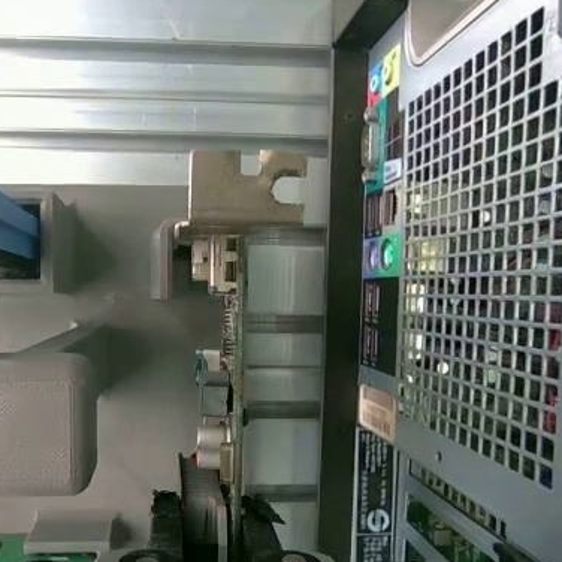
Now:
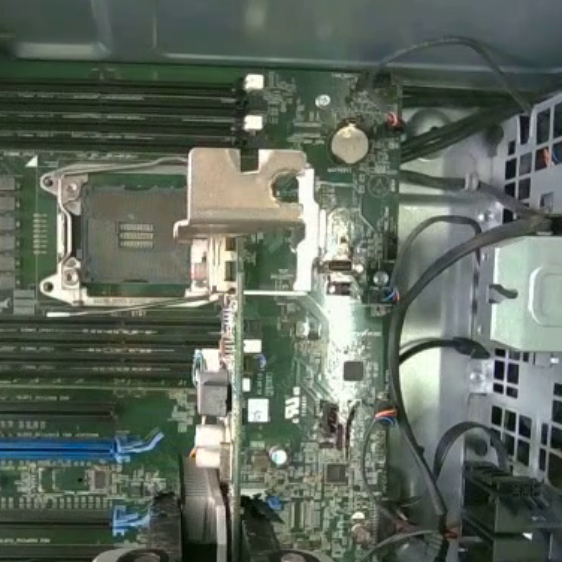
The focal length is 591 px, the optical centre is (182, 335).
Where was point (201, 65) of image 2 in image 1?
out of view
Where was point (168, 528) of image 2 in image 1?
on the gripper
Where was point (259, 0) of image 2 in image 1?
out of view
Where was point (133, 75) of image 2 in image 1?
out of view
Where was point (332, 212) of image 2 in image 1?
out of view
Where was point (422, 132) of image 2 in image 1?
out of view
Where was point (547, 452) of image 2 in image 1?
out of view
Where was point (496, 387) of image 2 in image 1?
out of view
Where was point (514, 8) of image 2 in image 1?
out of view
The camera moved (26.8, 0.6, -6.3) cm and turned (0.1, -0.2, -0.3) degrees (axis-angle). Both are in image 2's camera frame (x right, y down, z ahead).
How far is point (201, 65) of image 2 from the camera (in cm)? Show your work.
In image 1: out of view, so can't triangulate
Estimated depth ~ 30.8 cm
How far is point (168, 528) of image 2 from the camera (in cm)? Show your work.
In image 1: it moves with the camera, so can't triangulate
Estimated depth ~ 12.8 cm
